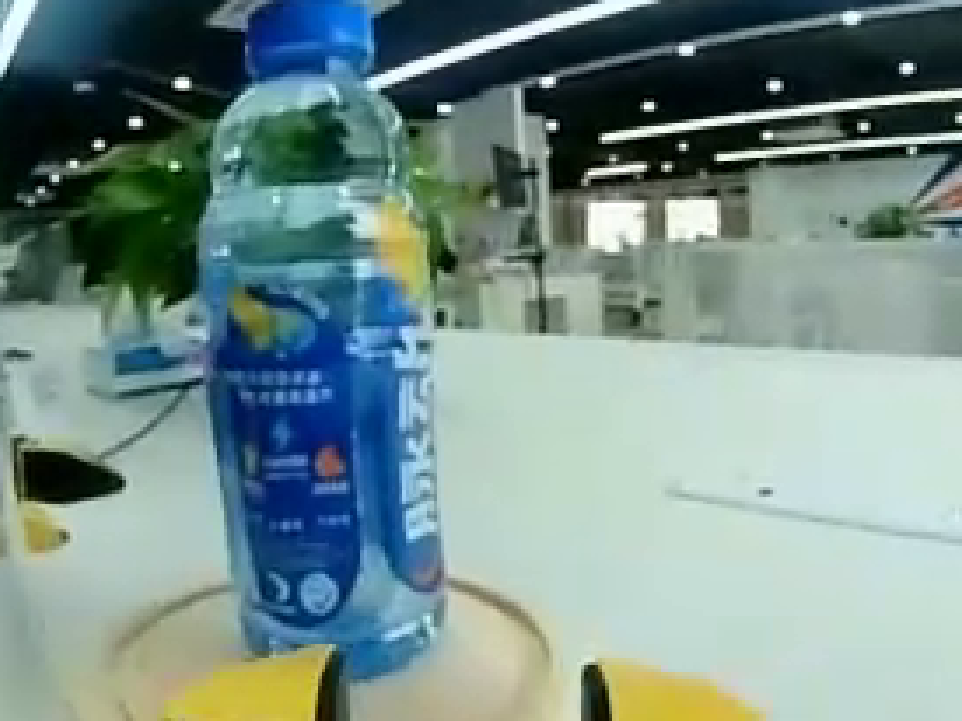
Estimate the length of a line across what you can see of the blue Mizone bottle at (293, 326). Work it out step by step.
Real size ≈ 6.6 cm
Edge pixels: (205, 331), (432, 319)
Apparent size = √((432 − 205)² + (331 − 319)²) = 227 px
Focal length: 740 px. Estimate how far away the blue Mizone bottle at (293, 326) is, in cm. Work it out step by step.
Distance from the camera = focal length × real size / apparent size = 740 × 6.6 / 227 = 21.5 cm
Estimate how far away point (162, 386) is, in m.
0.848
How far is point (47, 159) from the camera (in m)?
4.557
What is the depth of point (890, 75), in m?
4.471
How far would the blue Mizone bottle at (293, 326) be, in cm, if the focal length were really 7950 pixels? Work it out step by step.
Distance from the camera = focal length × real size / apparent size = 7950 × 6.6 / 227 = 231.1 cm
